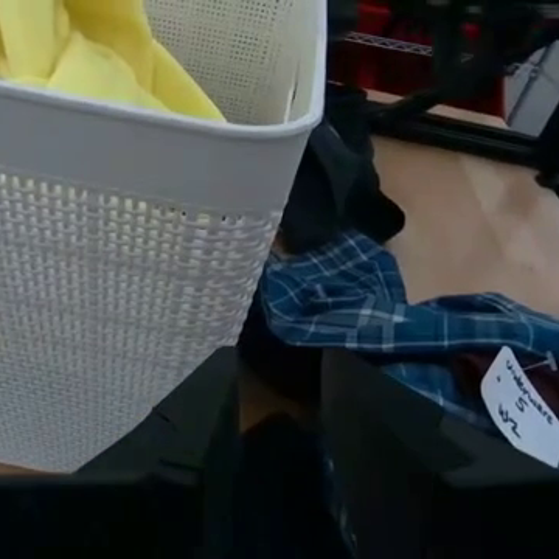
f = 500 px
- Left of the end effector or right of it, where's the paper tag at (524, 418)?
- Right.
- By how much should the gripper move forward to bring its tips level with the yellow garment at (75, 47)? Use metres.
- 0.128 m.
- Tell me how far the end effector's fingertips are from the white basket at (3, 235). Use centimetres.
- 8.0 cm.
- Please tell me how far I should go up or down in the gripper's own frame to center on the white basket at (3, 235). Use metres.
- Up: 0.023 m.
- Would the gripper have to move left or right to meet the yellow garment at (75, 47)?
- Left.
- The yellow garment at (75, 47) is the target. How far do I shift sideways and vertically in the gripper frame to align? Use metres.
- Left: 0.077 m, up: 0.077 m.
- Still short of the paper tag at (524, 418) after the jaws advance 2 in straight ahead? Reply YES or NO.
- YES.
